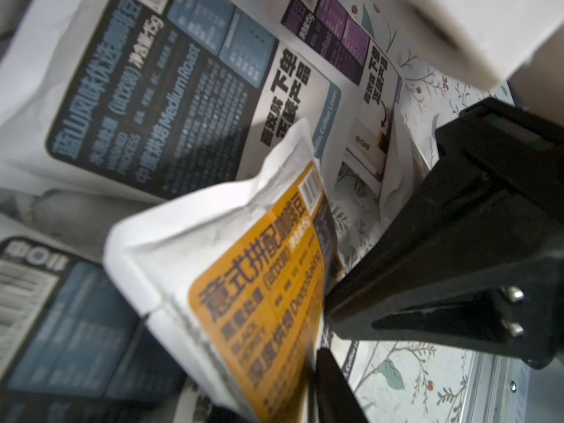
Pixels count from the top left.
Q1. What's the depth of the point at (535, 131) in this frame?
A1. 0.091m.

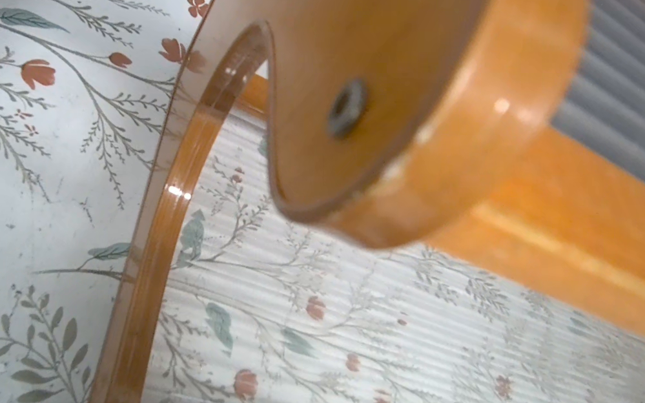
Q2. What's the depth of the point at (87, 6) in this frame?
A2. 0.211m.

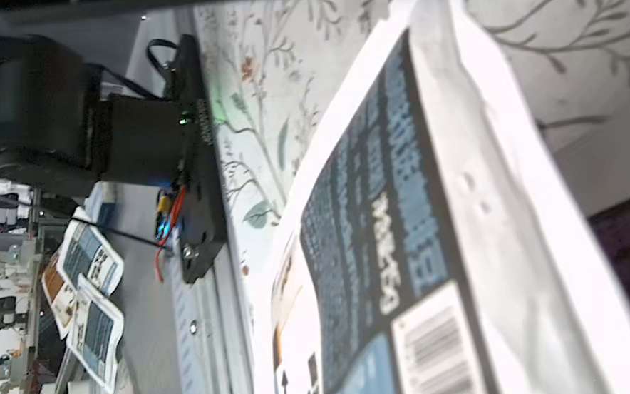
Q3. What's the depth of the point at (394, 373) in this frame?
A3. 0.066m.

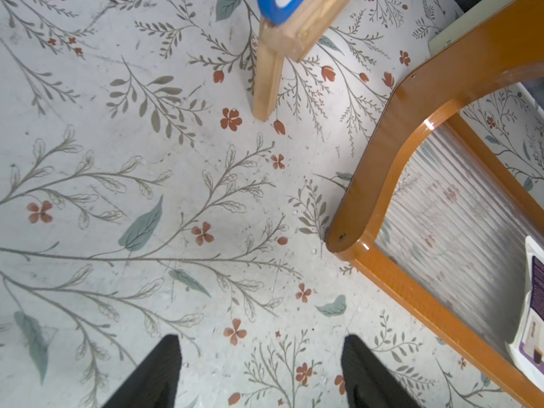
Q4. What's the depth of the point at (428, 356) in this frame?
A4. 0.237m.

